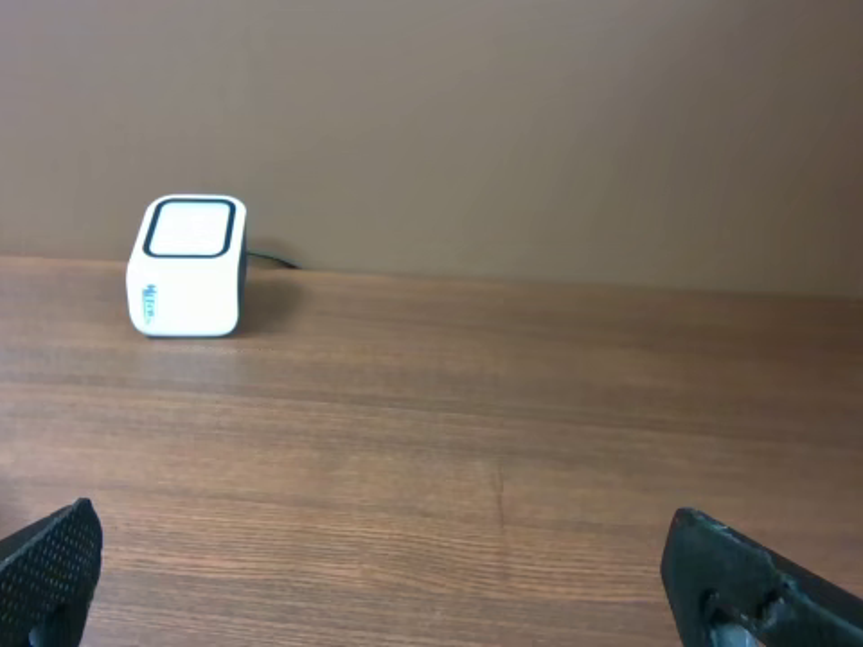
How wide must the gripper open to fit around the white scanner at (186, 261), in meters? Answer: Approx. 0.094 m
